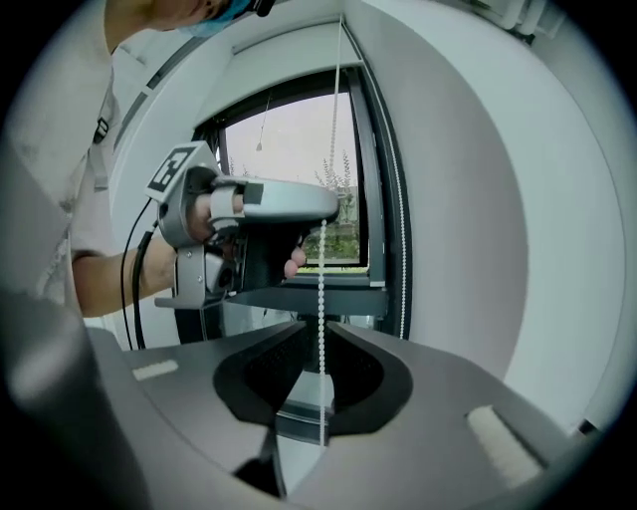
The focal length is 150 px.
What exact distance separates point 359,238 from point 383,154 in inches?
14.63

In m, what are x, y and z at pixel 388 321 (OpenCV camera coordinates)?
(0.158, 0.158, 0.307)

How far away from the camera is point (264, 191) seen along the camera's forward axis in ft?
0.333

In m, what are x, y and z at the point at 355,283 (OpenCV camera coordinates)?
(0.081, 0.070, 0.325)

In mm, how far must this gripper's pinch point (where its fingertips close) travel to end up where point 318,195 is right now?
97

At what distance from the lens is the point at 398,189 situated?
0.278 m

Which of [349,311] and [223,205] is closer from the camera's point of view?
[223,205]

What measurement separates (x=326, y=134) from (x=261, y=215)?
0.610 m

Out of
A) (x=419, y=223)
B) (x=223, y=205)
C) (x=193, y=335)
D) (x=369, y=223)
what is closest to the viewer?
(x=223, y=205)

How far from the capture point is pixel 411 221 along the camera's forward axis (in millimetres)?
271

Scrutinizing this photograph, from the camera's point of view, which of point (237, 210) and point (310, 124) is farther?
point (310, 124)

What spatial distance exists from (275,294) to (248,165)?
60.1 cm

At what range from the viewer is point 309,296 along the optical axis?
0.355 metres

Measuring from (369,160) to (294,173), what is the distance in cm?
36.6

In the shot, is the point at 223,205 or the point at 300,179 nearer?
the point at 223,205

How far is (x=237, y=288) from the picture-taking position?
0.140m

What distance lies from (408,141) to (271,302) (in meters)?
0.484

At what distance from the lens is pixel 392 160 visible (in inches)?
11.09

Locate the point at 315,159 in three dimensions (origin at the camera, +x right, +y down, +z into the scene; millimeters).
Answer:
(-17, -376, 559)

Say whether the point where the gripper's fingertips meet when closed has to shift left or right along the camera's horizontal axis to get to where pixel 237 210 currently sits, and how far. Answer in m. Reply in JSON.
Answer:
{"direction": "left", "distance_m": 0.055}

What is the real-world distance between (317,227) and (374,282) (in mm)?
238

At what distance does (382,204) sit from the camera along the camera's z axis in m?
0.326

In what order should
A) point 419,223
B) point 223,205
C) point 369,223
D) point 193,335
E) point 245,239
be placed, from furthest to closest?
point 193,335 > point 369,223 > point 419,223 > point 245,239 > point 223,205

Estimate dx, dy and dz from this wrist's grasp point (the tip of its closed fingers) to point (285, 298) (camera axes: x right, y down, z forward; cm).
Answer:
(-7.9, 6.5, 26.2)

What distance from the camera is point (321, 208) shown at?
0.113m

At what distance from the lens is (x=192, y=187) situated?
0.096 meters

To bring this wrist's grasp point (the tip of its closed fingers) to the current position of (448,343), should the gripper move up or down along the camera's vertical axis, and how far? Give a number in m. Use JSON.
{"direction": "down", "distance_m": 0.065}
